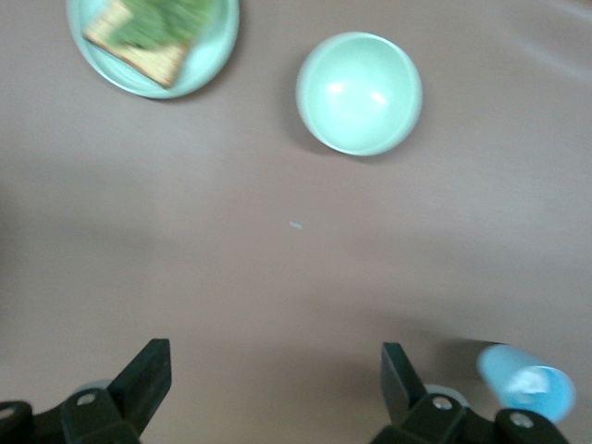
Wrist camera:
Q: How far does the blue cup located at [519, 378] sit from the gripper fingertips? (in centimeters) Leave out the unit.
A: 38.9
